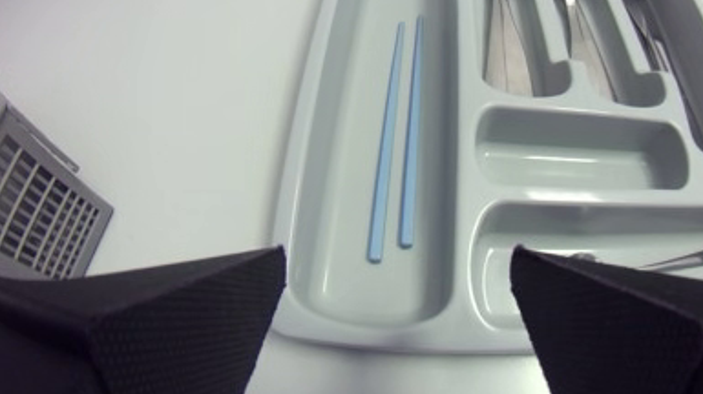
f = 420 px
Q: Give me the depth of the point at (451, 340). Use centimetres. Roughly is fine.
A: 16
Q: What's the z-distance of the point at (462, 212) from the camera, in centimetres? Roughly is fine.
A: 18
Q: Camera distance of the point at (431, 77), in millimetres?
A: 260
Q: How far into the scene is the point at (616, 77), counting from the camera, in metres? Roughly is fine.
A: 0.24
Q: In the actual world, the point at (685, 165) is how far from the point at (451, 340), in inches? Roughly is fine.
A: 6
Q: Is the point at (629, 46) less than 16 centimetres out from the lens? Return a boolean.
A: false
